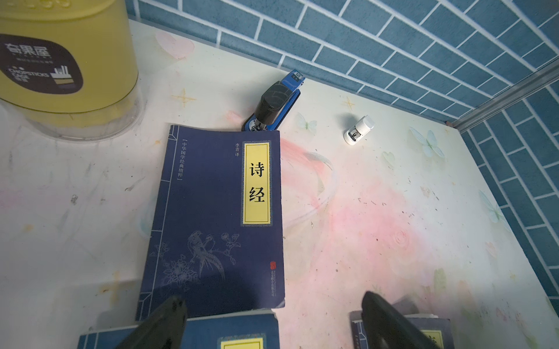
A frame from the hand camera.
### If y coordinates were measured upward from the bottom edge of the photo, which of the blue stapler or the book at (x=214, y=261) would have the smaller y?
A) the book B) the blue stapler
A) the book

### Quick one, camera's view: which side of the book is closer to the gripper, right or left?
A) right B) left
A) right

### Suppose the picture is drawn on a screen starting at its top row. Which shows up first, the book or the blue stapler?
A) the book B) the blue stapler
B) the blue stapler

